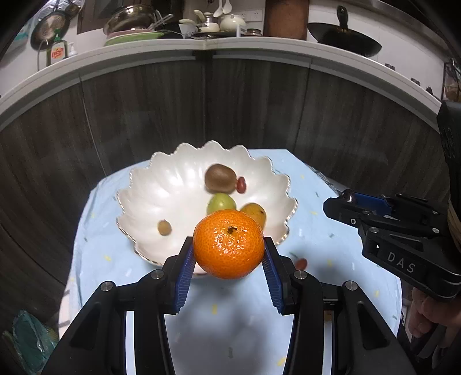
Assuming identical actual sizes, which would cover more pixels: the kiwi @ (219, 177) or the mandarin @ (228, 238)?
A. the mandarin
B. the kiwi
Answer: A
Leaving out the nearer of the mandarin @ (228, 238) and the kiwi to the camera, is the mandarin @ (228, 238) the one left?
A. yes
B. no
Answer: B
